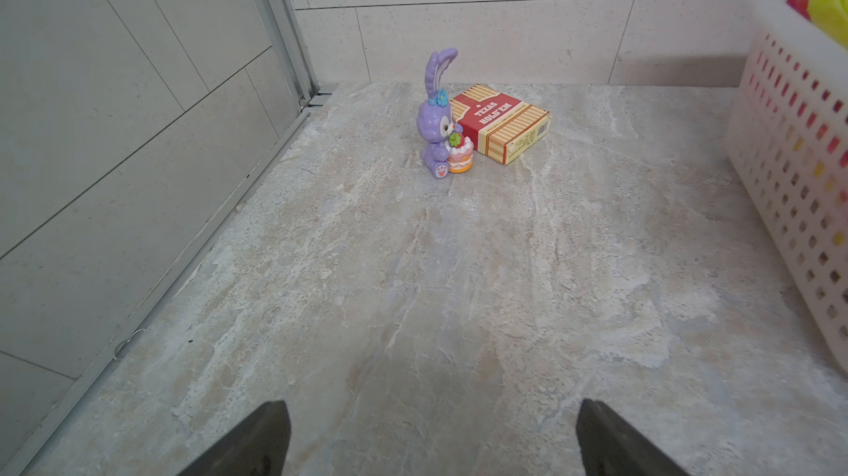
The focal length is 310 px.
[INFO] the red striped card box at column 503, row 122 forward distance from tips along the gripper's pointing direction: 23.0cm.
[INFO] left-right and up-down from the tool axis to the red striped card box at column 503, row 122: Right by 5.9cm / up by 4.1cm.
